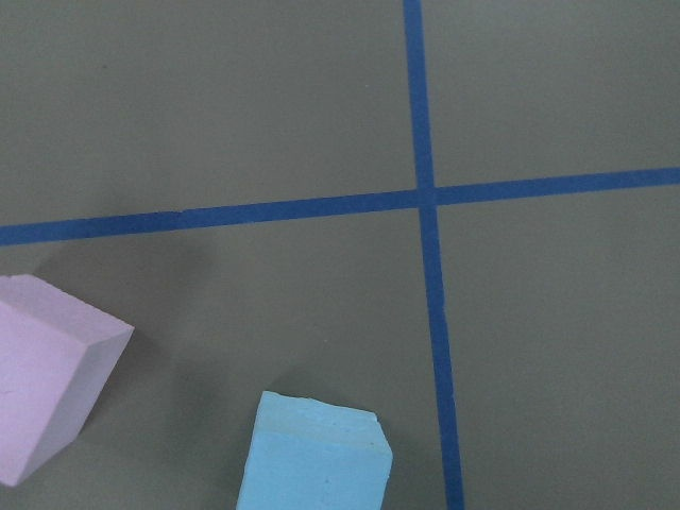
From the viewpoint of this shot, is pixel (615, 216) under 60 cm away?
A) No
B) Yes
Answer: B
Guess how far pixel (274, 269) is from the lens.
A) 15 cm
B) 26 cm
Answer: B
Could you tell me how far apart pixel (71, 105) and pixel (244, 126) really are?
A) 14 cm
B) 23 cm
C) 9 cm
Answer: C
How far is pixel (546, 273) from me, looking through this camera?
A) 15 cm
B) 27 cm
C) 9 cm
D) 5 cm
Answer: B
